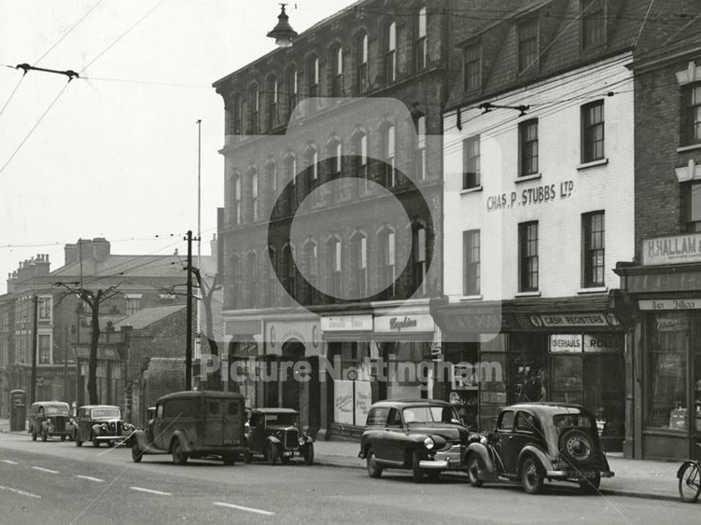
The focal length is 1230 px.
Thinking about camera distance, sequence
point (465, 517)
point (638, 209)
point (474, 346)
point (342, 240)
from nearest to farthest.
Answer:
1. point (465, 517)
2. point (638, 209)
3. point (474, 346)
4. point (342, 240)

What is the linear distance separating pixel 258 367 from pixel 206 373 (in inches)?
414

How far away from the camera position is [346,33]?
43476mm

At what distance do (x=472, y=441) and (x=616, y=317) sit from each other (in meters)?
6.86

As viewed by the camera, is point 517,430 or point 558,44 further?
point 558,44

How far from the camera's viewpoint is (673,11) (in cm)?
2927

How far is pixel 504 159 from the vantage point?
111 ft

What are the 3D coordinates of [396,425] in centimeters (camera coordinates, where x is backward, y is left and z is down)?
(-2595, -96, 343)

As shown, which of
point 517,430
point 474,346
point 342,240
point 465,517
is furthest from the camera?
point 342,240

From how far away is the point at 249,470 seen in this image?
2839 cm

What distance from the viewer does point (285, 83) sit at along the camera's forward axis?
160 ft

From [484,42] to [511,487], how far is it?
1656 cm

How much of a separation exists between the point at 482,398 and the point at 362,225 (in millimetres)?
9236

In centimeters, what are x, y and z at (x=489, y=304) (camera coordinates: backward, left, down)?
(-3418, -385, 116)

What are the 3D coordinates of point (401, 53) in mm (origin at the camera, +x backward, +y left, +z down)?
(-39963, -1668, -6796)

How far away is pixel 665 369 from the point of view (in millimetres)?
28084

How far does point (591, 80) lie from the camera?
3018cm

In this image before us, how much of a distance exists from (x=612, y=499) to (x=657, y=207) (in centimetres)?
986

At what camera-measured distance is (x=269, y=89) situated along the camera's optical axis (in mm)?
50306

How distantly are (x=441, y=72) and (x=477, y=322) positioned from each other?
7.95m

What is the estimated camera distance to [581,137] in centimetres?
3066

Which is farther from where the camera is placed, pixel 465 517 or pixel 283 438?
pixel 283 438
